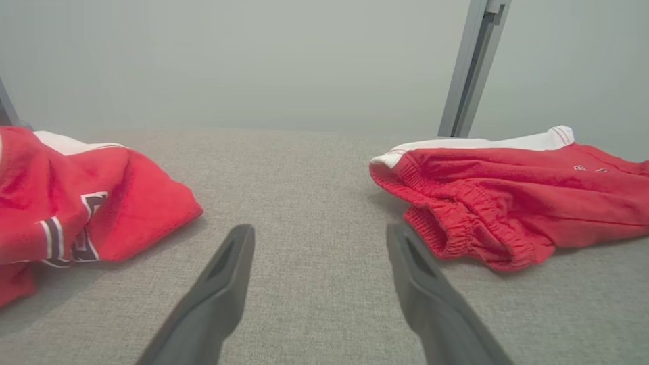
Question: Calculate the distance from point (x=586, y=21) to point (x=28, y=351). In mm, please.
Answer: 865 millimeters

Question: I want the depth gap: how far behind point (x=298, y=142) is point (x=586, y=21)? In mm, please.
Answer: 213 millimeters

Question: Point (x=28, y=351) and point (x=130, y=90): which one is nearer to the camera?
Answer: Point (x=28, y=351)

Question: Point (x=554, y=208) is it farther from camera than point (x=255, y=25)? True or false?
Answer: False

